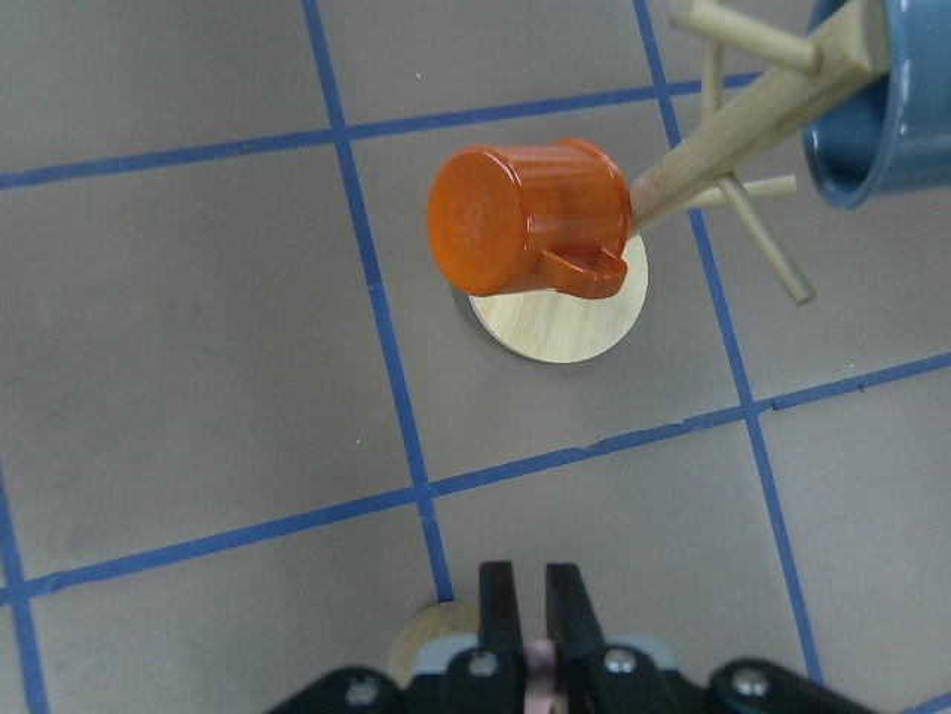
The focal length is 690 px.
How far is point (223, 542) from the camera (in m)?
0.413
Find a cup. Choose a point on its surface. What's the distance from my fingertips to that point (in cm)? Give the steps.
Where the fingertips would meet: at (530, 611), depth ≈ 16.0 cm
Cup: at (523, 216), depth ≈ 28.8 cm
Forward = object depth − fingertip depth = 28.8 − 16.0 = 12.8 cm
Right of the fingertips ≈ 0.6 cm
Down from the fingertips ≈ -11.7 cm
Straight-line distance = √(forward² + right² + down²) = √(12.8² + 0.6² + (-11.7)²) = 17.4 cm
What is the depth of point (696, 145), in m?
0.268
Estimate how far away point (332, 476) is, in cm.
42.9
